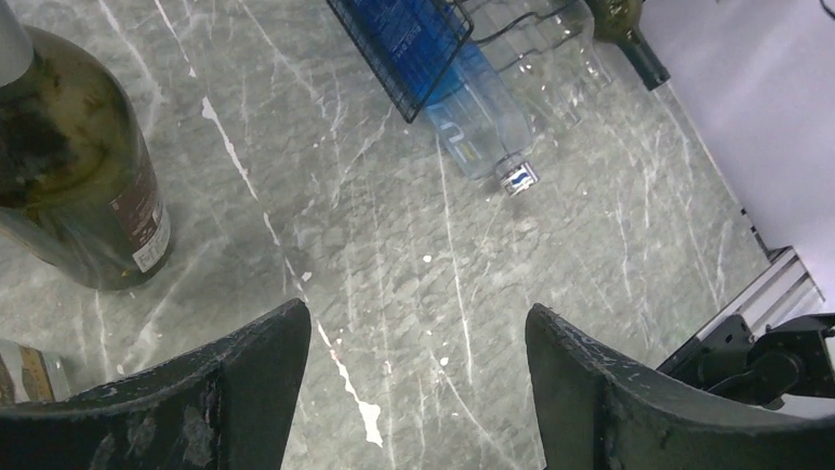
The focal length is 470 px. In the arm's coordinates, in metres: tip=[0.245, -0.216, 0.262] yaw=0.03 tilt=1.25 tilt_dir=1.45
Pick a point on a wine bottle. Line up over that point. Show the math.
Wine bottle: at (68, 194)
Where the gripper would land: (295, 367)
Error right in the picture ≈ -0.121 m
Error up in the picture ≈ 0.049 m
Picture right, in the arm's axes = (cos(yaw), sin(yaw)) = (cos(0.03), sin(0.03)) = (1.000, 0.030)
Picture up, in the arm's axes = (-sin(yaw), cos(yaw)) = (-0.030, 1.000)
Move = error right × picture right + error up × picture up = -0.121 × (1.000, 0.030) + 0.049 × (-0.030, 1.000) = (-0.122, 0.045) m
Goal = tip + move = (0.245, -0.216) + (-0.122, 0.045) = (0.123, -0.171) m
Length of the move = √((-0.122)² + 0.045²) = 0.130 m
Lined up to begin with (within 0.02 m)? 0.130 ≥ 0.02, so no
